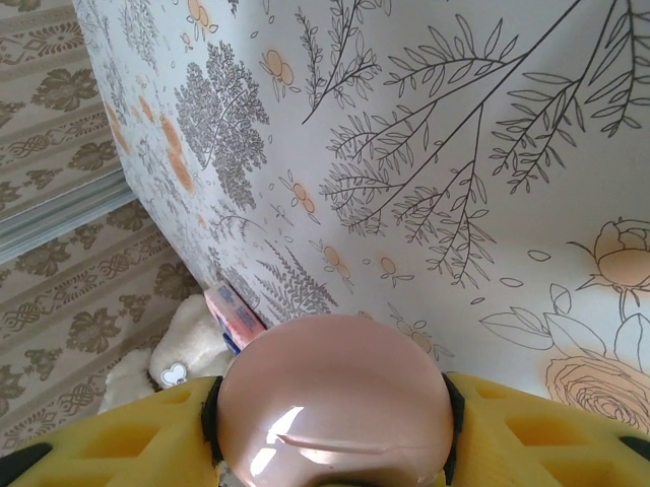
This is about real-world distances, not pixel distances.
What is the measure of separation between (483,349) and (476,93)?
9.7 centimetres

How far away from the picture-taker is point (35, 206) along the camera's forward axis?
1.910 ft

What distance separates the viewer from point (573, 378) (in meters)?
0.12

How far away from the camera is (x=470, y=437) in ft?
0.23

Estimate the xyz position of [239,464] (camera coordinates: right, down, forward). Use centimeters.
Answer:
(-1.8, 4.4, 7.8)

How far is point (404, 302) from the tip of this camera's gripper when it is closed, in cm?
9.0

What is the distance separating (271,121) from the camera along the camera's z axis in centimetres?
18.1

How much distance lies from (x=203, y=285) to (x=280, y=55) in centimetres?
45.5

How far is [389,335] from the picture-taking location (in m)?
0.08

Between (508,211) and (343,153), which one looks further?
(343,153)

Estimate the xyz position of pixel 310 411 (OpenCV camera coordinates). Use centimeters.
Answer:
(-0.3, 3.1, 7.3)

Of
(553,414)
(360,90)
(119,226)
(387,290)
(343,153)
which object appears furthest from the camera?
(119,226)

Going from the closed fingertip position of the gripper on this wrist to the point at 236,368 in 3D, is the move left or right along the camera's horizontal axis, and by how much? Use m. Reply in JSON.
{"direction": "left", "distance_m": 0.020}

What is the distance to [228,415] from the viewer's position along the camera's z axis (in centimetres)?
7.9

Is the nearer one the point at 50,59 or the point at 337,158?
the point at 337,158

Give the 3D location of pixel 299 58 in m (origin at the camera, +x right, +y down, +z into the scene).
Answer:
(-0.010, -0.067, 0.143)

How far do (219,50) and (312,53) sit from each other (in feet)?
0.22

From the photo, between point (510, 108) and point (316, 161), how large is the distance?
91 mm

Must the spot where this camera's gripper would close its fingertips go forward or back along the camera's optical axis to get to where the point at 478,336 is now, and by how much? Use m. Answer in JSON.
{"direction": "forward", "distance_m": 0.056}

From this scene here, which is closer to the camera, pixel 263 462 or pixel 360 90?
pixel 263 462

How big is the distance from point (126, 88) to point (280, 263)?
0.21m

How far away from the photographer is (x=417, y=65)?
10.7 cm

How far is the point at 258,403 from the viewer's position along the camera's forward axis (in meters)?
0.08

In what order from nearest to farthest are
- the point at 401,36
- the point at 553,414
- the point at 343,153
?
1. the point at 553,414
2. the point at 401,36
3. the point at 343,153

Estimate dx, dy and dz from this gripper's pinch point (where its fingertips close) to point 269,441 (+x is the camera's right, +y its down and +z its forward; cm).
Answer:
(-1.2, 0.2, -1.9)

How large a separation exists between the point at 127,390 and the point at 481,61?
1.756 ft

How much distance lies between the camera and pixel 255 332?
39.2 cm
